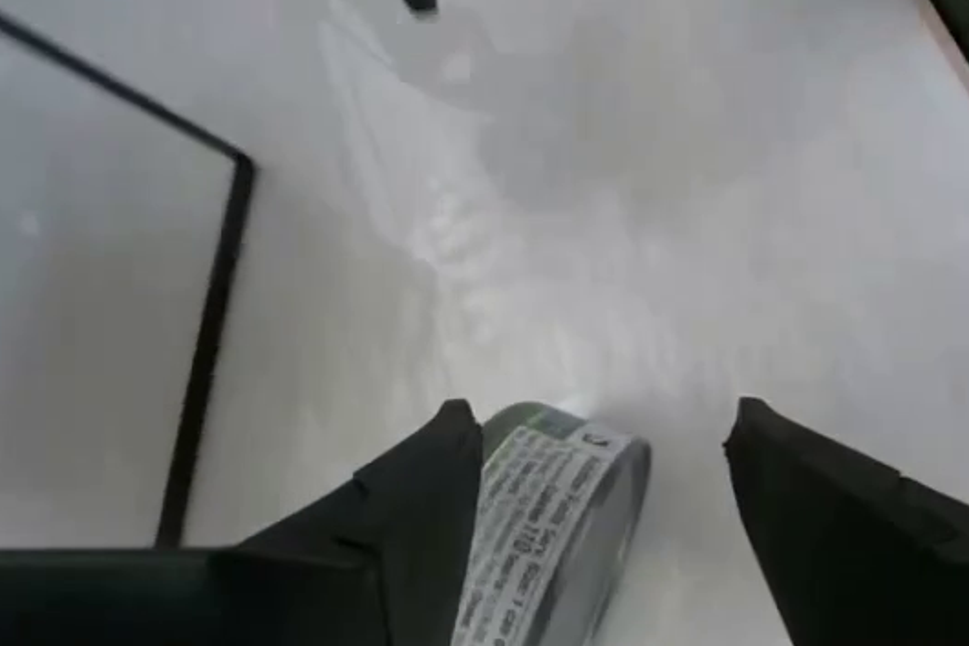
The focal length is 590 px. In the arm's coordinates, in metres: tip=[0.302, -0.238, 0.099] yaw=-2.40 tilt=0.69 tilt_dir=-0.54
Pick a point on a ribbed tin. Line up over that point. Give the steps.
Ribbed tin: at (547, 526)
Spot straight below the gripper: (644, 468)
Error right in the picture: about -0.018 m
Error up in the picture: about -0.017 m
Picture right, in the arm's axes = (cos(yaw), sin(yaw)) = (cos(-2.40), sin(-2.40)) = (-0.737, -0.675)
Picture up, in the arm's axes = (-sin(yaw), cos(yaw)) = (0.675, -0.737)
Move = error right * picture right + error up * picture up = -0.018 * (-0.737, -0.675) + (-0.017) * (0.675, -0.737) = (0.002, 0.025) m
Target = tip + move = (0.302, -0.238) + (0.002, 0.025) = (0.304, -0.213) m
Distance to move = sqrt(0.002^2 + 0.025^2) = 0.025 m
Lined up before the move (within 0.02 m)? 0.025 >= 0.02, so no
